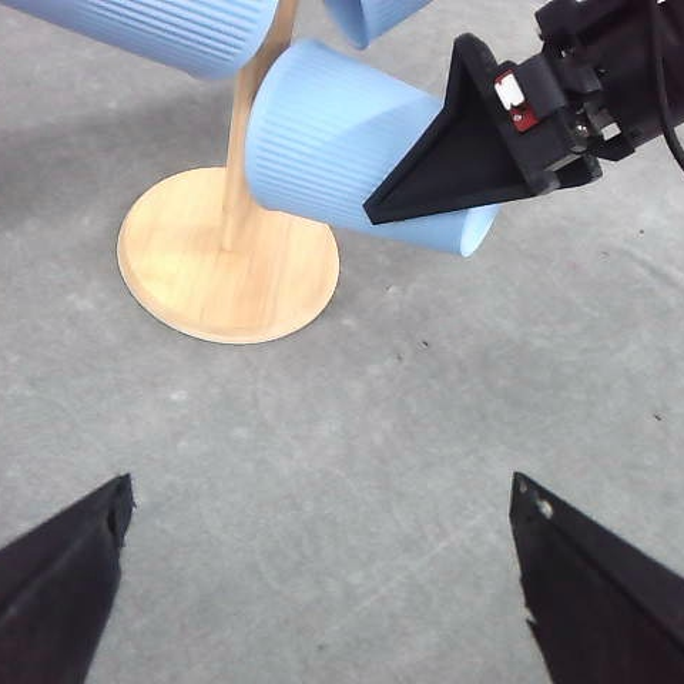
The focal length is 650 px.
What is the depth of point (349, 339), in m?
0.442
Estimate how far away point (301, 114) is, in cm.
29.1
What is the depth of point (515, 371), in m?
0.455
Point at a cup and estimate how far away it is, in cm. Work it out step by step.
Pixel: (332, 127)
Edge pixels: (356, 228), (397, 79)
Size in the image = √((397 − 356)² + (228 − 79)²) = 155 px
Actual size ≈ 6.9 cm
Depth = focal length × actual size / size in the image = 650 × 6.9 / 155 = 28.9 cm
